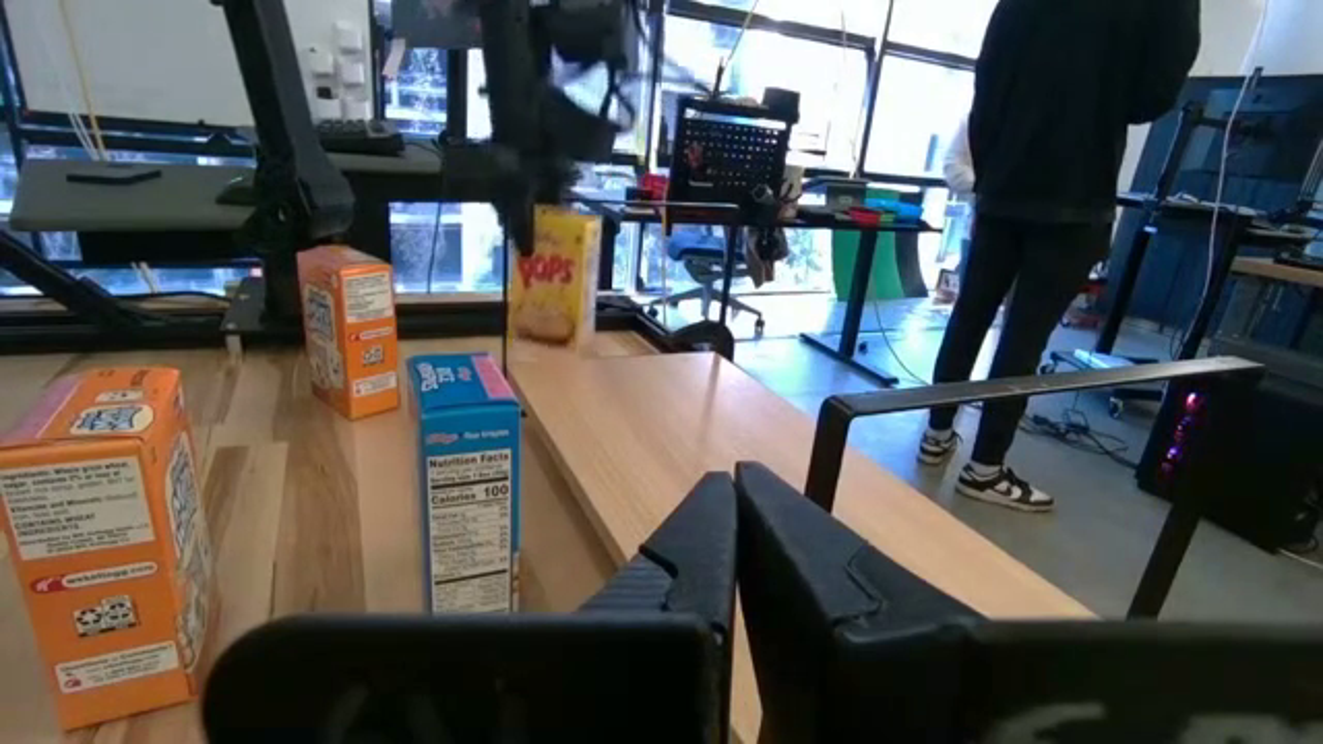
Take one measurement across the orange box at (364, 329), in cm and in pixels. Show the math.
True span ≈ 7.3 cm
Edge pixels: (307, 335), (396, 327)
Span in pixels = √((396 - 307)² + (335 - 327)²) = 89 px
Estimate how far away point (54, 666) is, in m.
0.25
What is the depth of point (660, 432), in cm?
46.1
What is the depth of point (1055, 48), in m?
1.63
